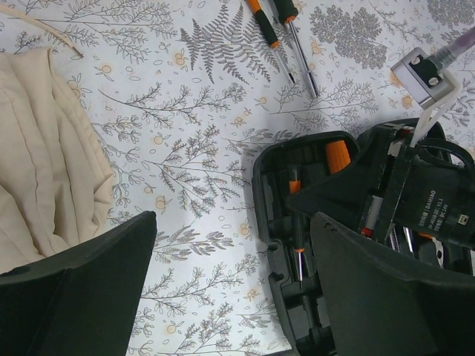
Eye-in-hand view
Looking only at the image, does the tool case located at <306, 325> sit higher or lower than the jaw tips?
lower
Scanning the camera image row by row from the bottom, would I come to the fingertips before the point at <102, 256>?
no
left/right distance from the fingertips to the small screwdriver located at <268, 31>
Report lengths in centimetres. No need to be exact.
right 4
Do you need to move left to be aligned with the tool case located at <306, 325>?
no
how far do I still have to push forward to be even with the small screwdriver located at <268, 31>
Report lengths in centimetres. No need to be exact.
28
